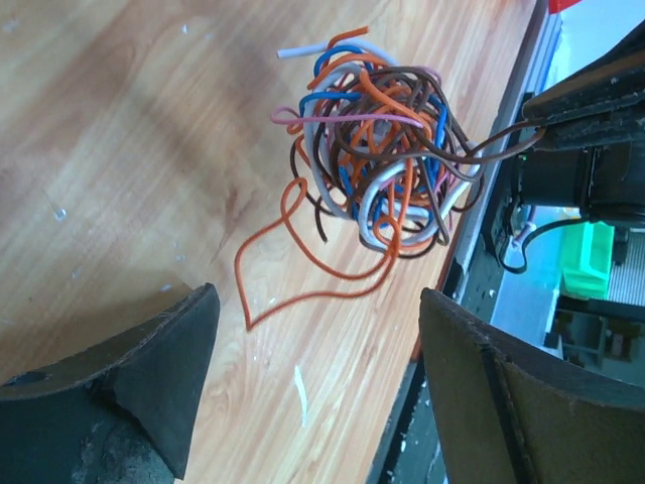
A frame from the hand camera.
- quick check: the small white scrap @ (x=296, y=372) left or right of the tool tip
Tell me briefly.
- To center on the small white scrap @ (x=296, y=372), the arm must translate left.
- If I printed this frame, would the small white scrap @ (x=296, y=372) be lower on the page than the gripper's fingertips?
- Yes.
